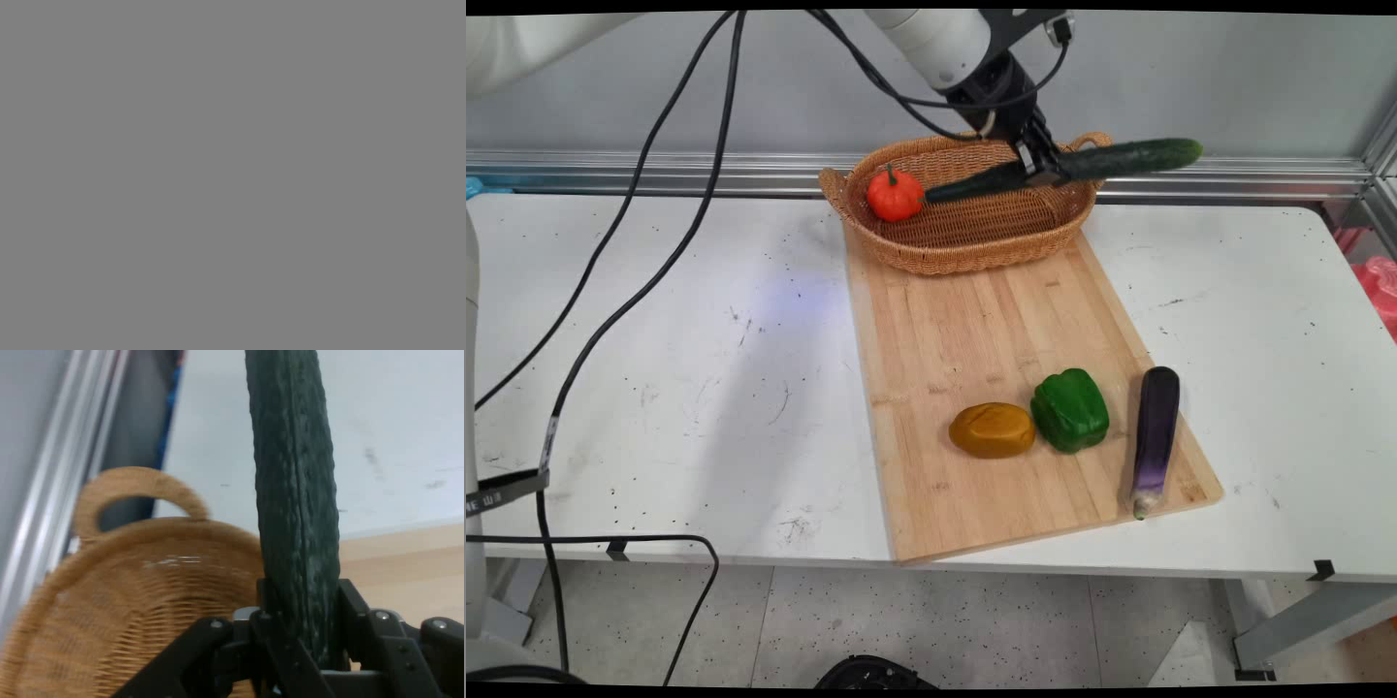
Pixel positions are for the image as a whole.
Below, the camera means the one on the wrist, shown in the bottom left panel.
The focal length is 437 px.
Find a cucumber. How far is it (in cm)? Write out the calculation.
Location: (295, 502)
Opposite edges: (258, 510), (336, 504)
Apparent size = √((336 - 258)² + (510 - 504)²) = 78 px
Real size ≈ 2.8 cm
Distance = focal length · real size / apparent size = 437 · 2.8 / 78 = 15.7 cm
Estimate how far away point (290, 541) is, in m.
0.147
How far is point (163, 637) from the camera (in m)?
0.370
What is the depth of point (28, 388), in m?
0.547
